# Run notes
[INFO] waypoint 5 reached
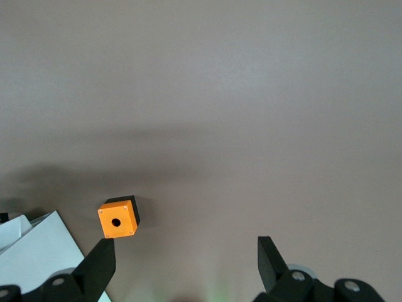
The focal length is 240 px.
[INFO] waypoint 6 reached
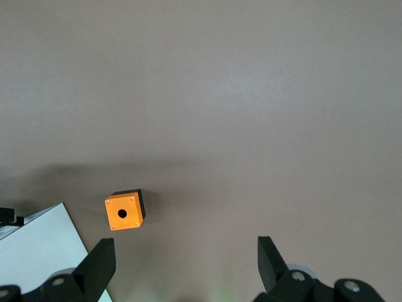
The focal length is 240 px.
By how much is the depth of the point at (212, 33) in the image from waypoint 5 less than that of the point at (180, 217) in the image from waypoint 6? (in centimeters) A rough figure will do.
11 cm.
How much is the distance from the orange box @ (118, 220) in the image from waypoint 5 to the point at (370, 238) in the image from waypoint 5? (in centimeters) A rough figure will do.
Around 67 cm.
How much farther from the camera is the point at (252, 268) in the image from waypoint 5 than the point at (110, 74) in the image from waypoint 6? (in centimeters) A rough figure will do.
9 cm.
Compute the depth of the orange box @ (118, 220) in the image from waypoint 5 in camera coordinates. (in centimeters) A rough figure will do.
Around 58 cm.
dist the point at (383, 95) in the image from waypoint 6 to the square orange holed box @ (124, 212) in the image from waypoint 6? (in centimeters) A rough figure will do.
Around 69 cm.
